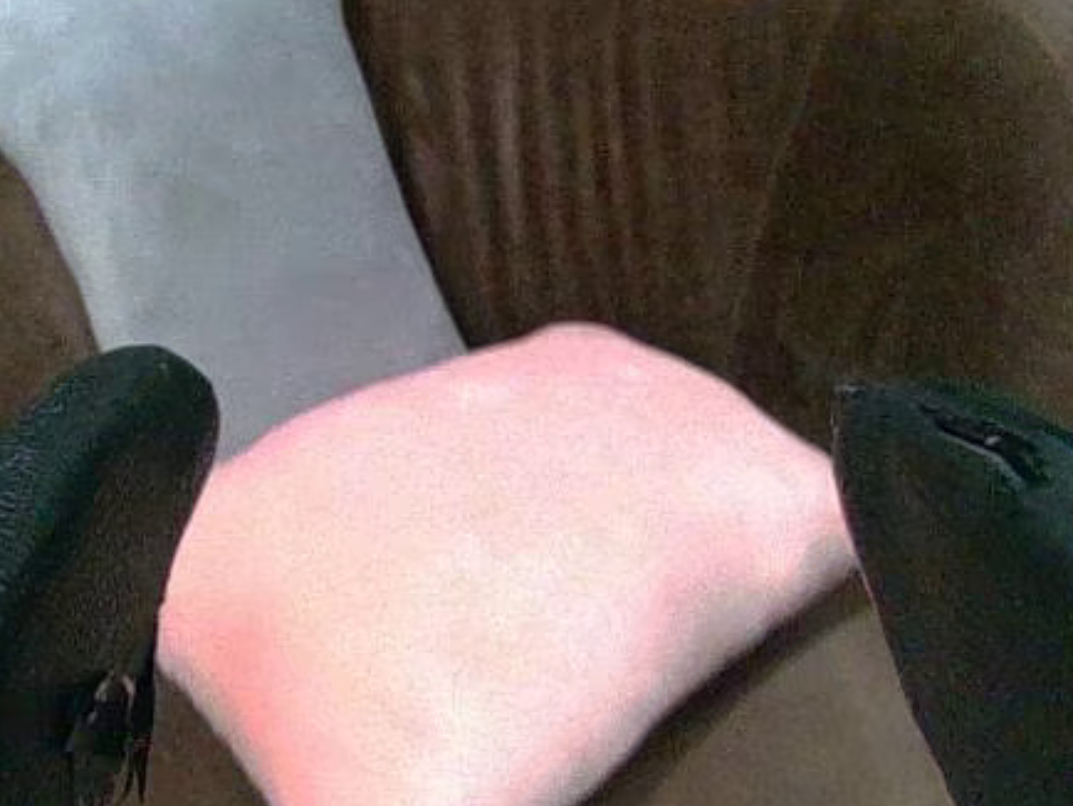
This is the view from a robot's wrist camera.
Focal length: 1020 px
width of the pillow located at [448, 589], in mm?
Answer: 244 mm
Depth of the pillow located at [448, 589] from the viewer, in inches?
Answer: 19.2 in
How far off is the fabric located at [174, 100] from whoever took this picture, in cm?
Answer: 64.6 cm
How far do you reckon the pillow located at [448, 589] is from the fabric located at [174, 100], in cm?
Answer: 35.7 cm
